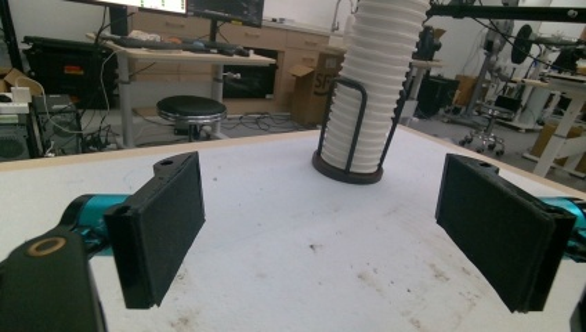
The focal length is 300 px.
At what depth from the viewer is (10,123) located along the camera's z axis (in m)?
1.107

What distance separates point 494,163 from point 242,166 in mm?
518

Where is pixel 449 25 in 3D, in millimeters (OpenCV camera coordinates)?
(2025, -1816, 3852)

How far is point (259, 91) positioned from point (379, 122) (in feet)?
8.739

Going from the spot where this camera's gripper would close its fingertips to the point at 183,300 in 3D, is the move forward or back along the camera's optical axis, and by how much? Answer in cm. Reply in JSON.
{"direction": "forward", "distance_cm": 9.4}

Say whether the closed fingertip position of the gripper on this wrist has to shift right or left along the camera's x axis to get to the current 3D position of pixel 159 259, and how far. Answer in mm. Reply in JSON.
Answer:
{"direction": "left", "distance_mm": 41}

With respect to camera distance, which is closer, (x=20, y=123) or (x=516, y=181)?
(x=516, y=181)

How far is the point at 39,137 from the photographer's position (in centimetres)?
129.4

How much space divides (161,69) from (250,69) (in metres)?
0.951

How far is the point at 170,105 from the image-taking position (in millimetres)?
1370

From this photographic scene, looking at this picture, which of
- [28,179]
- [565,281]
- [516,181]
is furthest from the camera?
[516,181]

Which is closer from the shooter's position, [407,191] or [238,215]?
[238,215]

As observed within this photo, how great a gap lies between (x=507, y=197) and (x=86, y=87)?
9.070ft

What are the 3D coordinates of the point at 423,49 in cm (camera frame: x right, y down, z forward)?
(145.6, -130.6, 333.5)

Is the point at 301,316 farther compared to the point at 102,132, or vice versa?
the point at 102,132

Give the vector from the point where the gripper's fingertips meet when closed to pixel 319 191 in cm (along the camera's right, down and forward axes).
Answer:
(2.4, 2.5, 26.7)

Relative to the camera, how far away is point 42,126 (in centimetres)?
128.8

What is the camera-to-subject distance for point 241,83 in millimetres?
2786

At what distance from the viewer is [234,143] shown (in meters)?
0.487

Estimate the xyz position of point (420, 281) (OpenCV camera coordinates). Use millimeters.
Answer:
(110, 100, 259)

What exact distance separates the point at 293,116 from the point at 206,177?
8.679 feet

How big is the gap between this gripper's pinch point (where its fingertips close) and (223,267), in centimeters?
16.1

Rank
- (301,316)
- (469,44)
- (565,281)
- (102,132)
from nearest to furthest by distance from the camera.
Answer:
1. (301,316)
2. (565,281)
3. (102,132)
4. (469,44)

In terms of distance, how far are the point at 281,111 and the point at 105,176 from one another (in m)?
2.825

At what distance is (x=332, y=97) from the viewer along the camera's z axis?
0.423 metres

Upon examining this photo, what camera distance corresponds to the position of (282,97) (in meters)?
3.040

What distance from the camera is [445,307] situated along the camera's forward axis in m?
0.236
